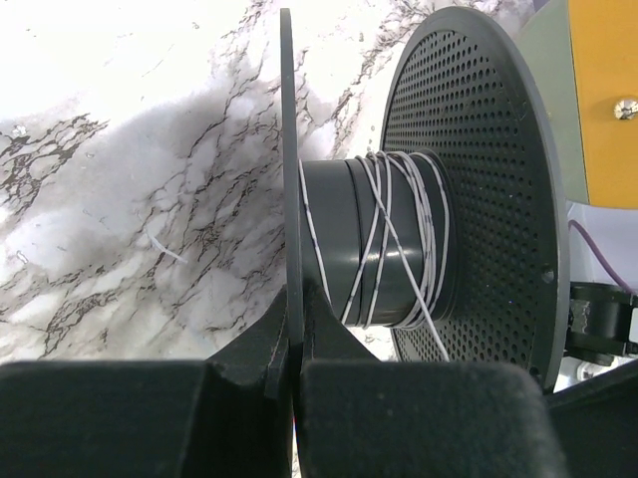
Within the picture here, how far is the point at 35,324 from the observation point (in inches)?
7.53

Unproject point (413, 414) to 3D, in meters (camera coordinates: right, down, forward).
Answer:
(0.007, 0.013, 0.030)

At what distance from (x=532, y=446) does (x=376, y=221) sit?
125 mm

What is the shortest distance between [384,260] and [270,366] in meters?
0.087

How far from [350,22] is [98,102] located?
20.5 centimetres

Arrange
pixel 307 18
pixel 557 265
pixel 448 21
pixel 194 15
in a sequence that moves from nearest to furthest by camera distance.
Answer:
pixel 557 265, pixel 448 21, pixel 194 15, pixel 307 18

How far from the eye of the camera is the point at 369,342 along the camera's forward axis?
0.354 m

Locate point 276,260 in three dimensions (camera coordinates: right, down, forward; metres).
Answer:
(-0.033, 0.012, 0.282)

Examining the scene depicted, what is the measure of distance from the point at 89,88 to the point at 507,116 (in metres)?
0.198

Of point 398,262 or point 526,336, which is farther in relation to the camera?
point 398,262

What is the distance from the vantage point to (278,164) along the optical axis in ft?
0.908

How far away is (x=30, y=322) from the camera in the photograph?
190 mm

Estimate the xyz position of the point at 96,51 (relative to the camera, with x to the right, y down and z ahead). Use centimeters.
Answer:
(-11.7, -9.9, 19.9)

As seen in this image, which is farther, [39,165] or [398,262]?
[39,165]

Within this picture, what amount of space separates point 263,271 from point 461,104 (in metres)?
0.173

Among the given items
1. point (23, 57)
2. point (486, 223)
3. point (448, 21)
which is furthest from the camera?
point (23, 57)

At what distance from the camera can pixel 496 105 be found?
0.413 ft

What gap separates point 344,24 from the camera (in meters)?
0.306

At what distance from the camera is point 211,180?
245mm

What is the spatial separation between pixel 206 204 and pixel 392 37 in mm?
230

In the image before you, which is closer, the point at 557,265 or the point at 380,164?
the point at 557,265

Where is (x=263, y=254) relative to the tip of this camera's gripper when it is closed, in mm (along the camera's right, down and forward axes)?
(-34, -11, 125)

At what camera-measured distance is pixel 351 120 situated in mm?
318

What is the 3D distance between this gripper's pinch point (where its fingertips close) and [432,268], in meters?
0.051

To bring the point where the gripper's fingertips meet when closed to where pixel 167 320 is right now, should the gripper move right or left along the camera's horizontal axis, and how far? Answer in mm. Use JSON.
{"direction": "left", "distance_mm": 86}

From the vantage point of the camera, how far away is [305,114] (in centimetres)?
28.9

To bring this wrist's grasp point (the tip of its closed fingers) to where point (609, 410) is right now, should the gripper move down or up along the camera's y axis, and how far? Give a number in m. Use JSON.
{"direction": "down", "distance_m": 0.022}
